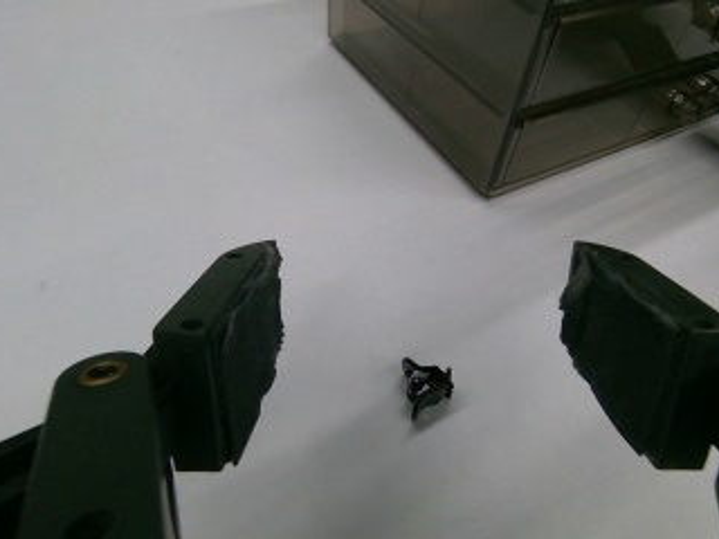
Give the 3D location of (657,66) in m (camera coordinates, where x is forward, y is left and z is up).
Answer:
(0.177, -0.114, 0.078)

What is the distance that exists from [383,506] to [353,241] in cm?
8.4

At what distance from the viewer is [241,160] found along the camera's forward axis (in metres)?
0.190

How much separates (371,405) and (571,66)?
12.2cm

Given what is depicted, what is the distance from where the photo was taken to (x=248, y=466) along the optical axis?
0.390ft

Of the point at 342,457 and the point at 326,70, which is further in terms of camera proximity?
the point at 326,70

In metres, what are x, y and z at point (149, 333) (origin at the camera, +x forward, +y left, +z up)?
(0.140, 0.058, -0.018)

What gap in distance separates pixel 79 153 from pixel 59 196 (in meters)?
0.024

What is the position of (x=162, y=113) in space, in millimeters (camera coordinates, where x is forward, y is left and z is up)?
(205, 81, 65)

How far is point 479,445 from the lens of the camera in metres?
0.125

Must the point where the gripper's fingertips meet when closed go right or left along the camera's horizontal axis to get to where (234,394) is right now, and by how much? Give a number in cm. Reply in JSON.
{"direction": "left", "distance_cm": 3.6}

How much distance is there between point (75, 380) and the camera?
66 mm

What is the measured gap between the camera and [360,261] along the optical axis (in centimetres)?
16.1

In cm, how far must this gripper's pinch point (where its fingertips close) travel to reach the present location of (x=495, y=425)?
4.4

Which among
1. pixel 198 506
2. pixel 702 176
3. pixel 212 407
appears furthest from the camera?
pixel 702 176

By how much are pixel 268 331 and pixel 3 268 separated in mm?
107

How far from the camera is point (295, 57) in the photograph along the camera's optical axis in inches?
9.49

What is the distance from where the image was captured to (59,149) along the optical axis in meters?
0.187

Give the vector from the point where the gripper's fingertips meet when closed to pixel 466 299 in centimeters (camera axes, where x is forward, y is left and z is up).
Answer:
(4.3, -1.7, -0.3)

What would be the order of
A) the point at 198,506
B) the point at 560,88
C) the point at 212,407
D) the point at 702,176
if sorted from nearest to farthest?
the point at 212,407 → the point at 198,506 → the point at 560,88 → the point at 702,176

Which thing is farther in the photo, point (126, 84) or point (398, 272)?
point (126, 84)

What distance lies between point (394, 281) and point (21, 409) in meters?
0.105

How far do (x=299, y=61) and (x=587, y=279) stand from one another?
0.646 ft

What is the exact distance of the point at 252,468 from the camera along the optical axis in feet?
0.389

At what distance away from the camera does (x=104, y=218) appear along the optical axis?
166mm

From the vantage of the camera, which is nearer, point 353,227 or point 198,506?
point 198,506

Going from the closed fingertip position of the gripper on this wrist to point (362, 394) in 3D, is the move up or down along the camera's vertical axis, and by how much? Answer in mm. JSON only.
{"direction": "down", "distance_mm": 27}
